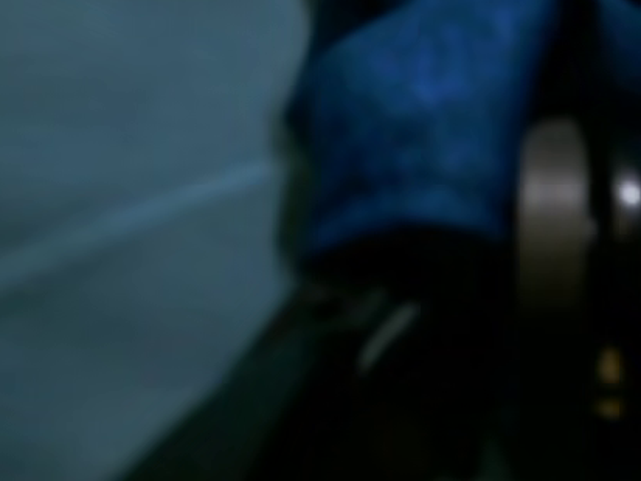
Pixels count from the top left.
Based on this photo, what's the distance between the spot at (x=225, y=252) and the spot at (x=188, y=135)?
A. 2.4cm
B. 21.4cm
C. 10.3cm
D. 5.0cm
A
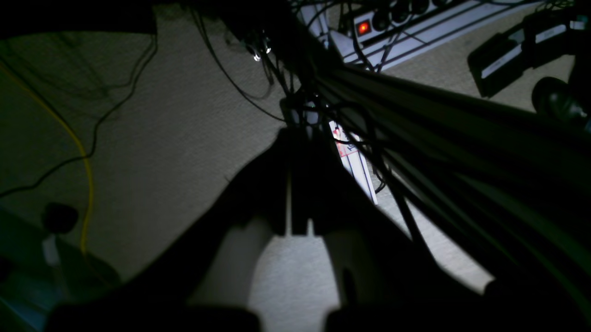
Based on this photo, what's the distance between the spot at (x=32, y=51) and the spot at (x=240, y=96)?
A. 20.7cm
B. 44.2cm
B
